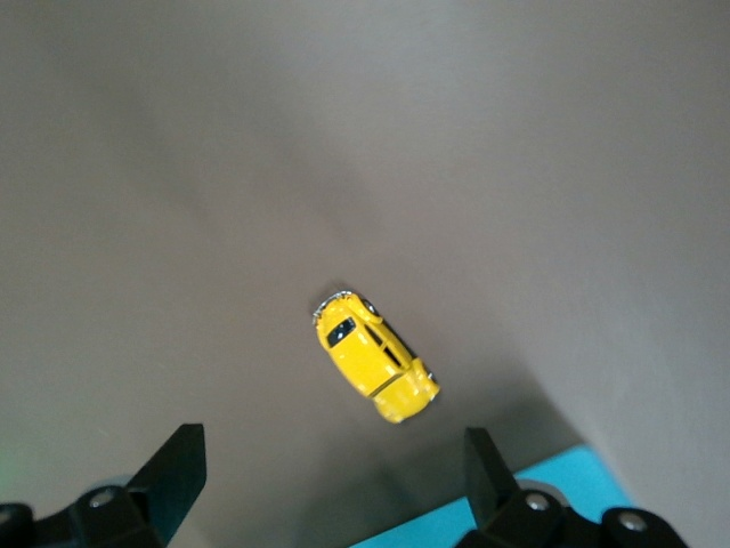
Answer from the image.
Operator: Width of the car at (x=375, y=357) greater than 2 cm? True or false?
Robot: true
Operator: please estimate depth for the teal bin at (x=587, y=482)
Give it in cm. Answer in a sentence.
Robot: Measured from the camera, the teal bin at (x=587, y=482) is 33 cm away.
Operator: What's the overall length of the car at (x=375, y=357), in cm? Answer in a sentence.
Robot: The estimated length of the car at (x=375, y=357) is 11 cm.
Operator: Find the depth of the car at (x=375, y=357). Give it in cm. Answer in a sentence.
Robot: Along the camera's viewing axis, the car at (x=375, y=357) is 31 cm out.
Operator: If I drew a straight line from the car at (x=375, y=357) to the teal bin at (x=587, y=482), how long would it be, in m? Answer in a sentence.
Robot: The 3D distance between the car at (x=375, y=357) and the teal bin at (x=587, y=482) comes to 0.19 m.
